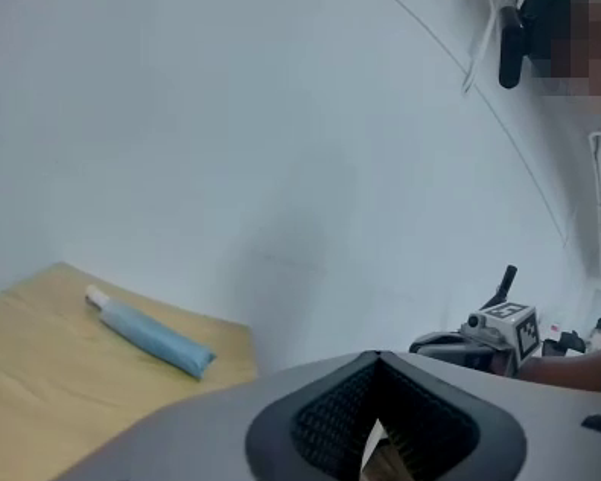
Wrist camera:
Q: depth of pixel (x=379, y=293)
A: 91.3cm
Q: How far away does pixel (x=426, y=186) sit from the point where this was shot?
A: 88.2cm
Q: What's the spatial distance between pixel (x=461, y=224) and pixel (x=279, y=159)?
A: 94.3cm
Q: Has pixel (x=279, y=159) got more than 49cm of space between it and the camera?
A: Yes
